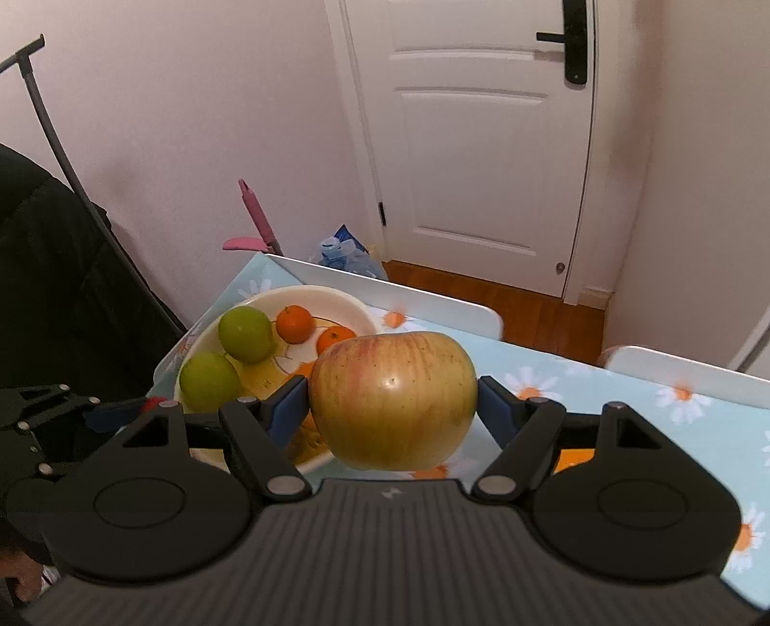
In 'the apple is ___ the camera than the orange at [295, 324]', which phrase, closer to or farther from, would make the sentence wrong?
farther from

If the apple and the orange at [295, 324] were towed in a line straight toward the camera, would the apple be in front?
yes

